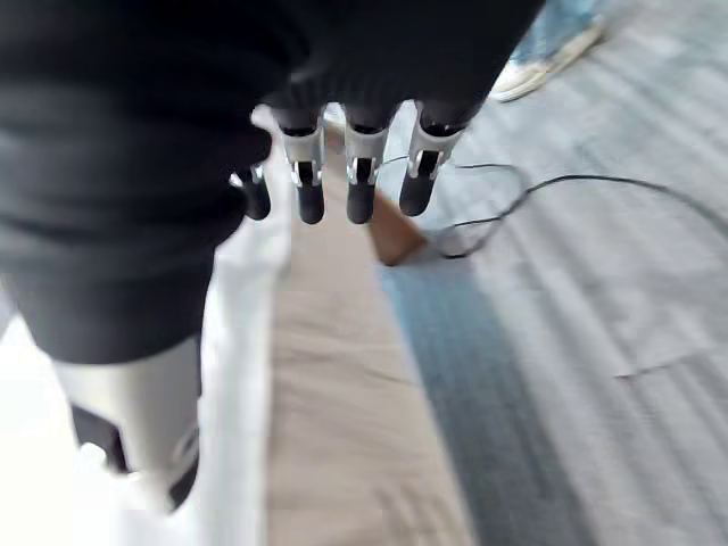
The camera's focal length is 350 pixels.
Which is nearest the camera out of the spot at (75, 468) and the spot at (710, 133)?
The spot at (75, 468).

Let me know the depth of the spot at (117, 385). No need to be exact.
About 64 mm.

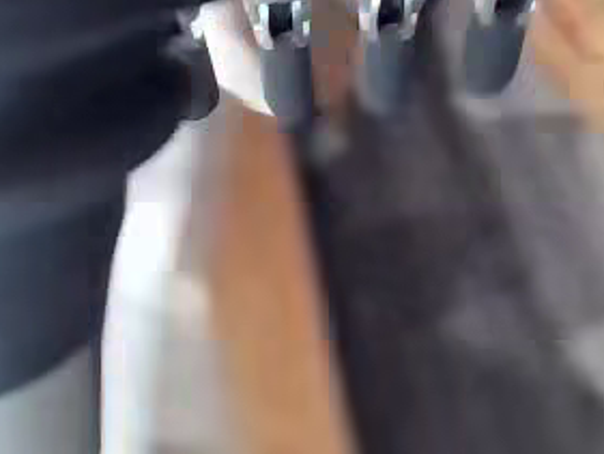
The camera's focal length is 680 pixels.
Which is nearest the camera out of the spot at (570, 356) and the spot at (31, 246)?
The spot at (31, 246).

Let me know the depth of the spot at (20, 46). No need to be exact.
About 50 mm.

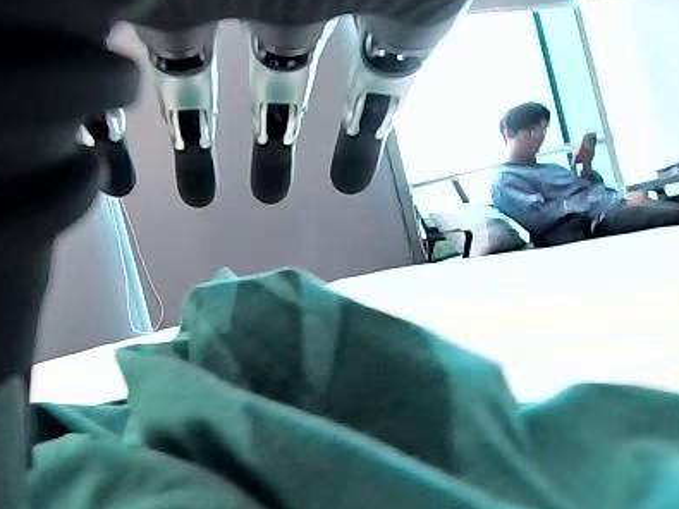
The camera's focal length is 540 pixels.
Which is nearest the camera out of the spot at (143, 36) and the spot at (28, 447)?
The spot at (28, 447).

Let me know the depth of the spot at (554, 427). No need to be exact.
About 139 mm.

